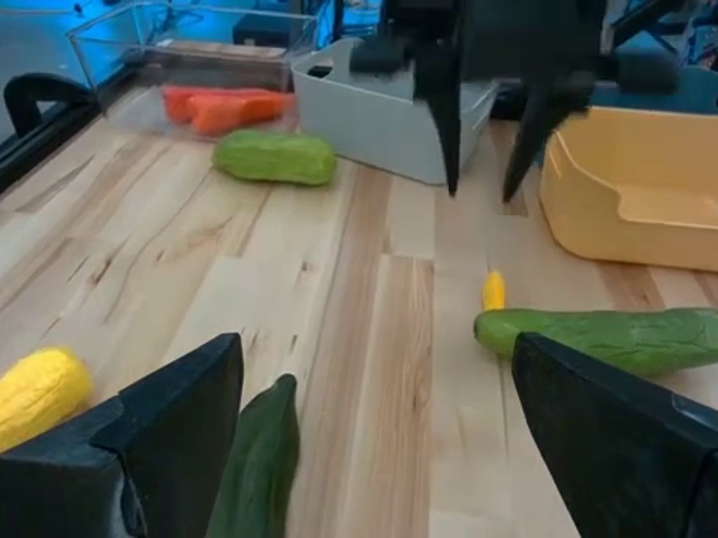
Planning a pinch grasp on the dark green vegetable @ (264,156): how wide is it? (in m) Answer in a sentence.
The dark green vegetable @ (264,156) is roughly 0.046 m across.
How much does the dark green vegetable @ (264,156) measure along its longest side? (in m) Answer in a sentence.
In real life, the dark green vegetable @ (264,156) is about 0.119 m long.
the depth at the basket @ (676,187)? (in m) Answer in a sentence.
The basket @ (676,187) sits 0.474 m from the camera.
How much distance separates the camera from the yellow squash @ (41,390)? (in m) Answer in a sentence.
Along the camera's viewing axis, the yellow squash @ (41,390) is 0.256 m out.
